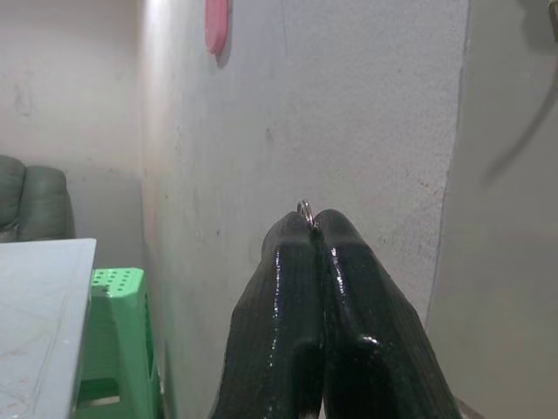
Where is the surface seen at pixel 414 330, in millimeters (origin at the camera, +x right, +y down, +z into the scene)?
(24, 22, 62)

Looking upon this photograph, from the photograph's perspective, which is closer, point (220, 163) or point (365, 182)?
point (365, 182)

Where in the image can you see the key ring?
(303, 209)

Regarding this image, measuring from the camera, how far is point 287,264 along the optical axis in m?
0.068

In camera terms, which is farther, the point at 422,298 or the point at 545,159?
the point at 422,298

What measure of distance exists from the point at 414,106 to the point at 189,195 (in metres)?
0.632

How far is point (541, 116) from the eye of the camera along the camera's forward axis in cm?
14.6

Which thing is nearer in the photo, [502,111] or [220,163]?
[502,111]

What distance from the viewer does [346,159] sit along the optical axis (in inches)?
10.48

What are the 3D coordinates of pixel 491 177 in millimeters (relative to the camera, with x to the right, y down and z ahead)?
(101, -13, 166)

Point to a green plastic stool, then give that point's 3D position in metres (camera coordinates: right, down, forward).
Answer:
(113, 332), at (-0.403, 0.310, 0.859)

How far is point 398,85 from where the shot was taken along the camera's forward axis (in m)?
0.217

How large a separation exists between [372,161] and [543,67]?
0.357 ft

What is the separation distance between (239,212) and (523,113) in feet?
1.204

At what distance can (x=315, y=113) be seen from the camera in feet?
1.000

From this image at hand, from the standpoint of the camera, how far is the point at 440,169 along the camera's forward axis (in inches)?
7.53

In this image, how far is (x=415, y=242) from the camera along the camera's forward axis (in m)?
0.208

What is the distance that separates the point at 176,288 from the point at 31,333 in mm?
475

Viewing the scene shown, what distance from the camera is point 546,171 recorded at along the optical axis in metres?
0.145
